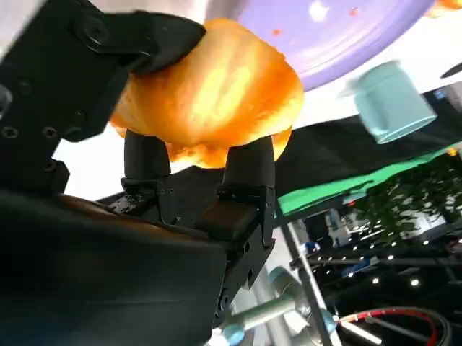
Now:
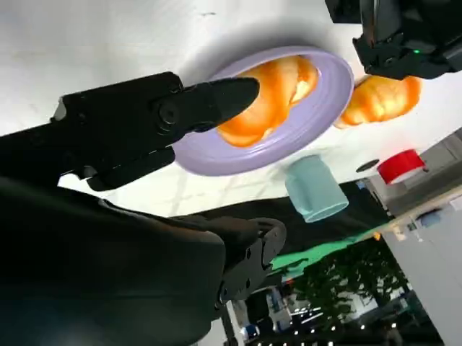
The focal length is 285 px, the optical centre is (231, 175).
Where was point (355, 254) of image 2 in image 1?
[422, 172]
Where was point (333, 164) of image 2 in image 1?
[413, 71]
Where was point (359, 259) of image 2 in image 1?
[427, 177]
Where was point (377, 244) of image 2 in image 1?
[450, 161]
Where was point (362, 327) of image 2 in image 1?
[425, 243]
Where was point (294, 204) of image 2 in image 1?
[365, 124]
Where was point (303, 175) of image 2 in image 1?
[377, 88]
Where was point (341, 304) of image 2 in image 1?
[404, 222]
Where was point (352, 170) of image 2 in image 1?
[436, 77]
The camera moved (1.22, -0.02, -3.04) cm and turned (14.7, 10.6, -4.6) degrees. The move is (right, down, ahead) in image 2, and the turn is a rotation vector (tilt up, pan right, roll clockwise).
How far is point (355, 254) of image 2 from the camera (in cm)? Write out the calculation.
Match in image 1: (422, 172)
Lens distortion: small
Corrected for the turn = (422, 172) rotated by (-14.7, -10.6, 4.6) degrees = (355, 256)
Disparity in y = 256 - 254 = 2 px, too small to triangulate
Depth by eye ≈ 395.2 cm
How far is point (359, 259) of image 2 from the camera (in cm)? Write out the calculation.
Match in image 1: (427, 177)
Lens distortion: small
Corrected for the turn = (427, 177) rotated by (-14.7, -10.6, 4.6) degrees = (360, 261)
Disparity in y = 261 - 259 = 2 px, too small to triangulate
Depth by eye ≈ 390.4 cm
